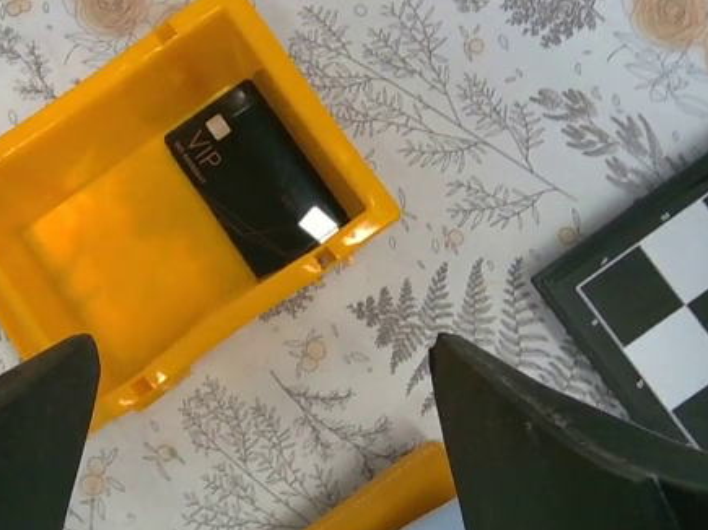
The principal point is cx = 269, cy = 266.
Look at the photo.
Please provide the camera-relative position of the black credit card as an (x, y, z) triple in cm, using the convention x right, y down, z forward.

(-1.1, -4.8, 31.9)

